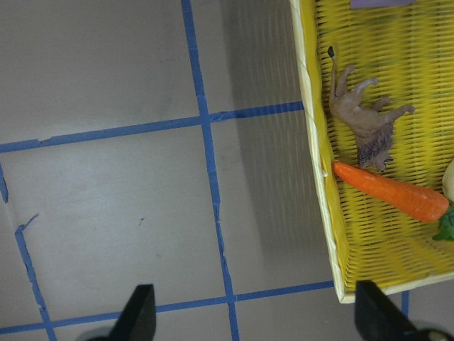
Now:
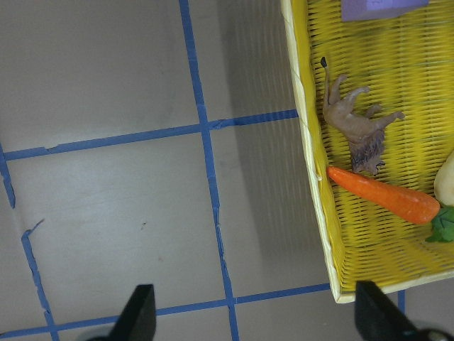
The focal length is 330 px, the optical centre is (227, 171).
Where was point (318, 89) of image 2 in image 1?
[324, 81]
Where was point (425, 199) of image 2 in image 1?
[434, 196]
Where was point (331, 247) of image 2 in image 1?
[336, 246]
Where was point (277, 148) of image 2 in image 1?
[281, 142]
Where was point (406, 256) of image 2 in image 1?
[412, 255]
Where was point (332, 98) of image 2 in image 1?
[339, 90]
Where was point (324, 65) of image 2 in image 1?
[331, 55]
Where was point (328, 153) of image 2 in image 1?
[333, 147]
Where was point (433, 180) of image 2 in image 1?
[441, 177]
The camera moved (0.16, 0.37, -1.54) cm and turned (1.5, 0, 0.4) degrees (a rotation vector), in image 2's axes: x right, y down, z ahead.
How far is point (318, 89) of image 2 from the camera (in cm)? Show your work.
Match in image 1: (324, 81)
Lens distortion: small
Corrected for the turn = (324, 81) rotated by (-1.5, 0, -0.4) degrees = (323, 90)
Parallax in x = 323 − 318 = 5 px, too small to triangulate
Depth by eye ≈ 38.0 cm
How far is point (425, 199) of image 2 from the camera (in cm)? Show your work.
Match in image 1: (434, 196)
Lens distortion: small
Corrected for the turn = (434, 196) rotated by (-1.5, 0, -0.4) degrees = (435, 203)
Parallax in x = 435 − 425 = 10 px
Pixels from centre = 435 − 227 = 208 px
Depth = (focal length × move right − pixels from centre × move ahead) / parallax = (330 × 0.16 − 208 × (-1.54)) / 10 = (52.8 − (-320.32)) / 10 = 373.12 / 10 = 37.3 cm
